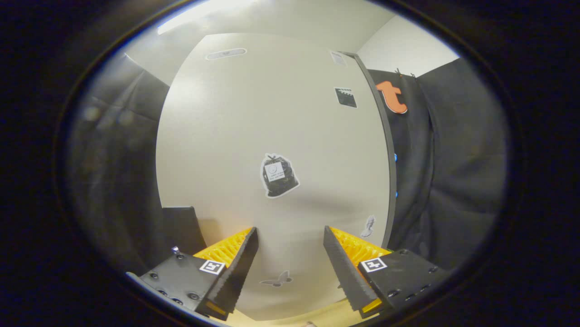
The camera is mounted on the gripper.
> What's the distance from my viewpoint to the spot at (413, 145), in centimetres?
61.3 centimetres
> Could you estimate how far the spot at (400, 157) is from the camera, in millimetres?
637 millimetres
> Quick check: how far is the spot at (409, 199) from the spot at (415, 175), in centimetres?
15.8 centimetres
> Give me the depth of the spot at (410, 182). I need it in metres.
0.629 metres
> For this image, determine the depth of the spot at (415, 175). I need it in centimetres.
61.8 centimetres
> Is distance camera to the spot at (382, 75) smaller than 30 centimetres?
no
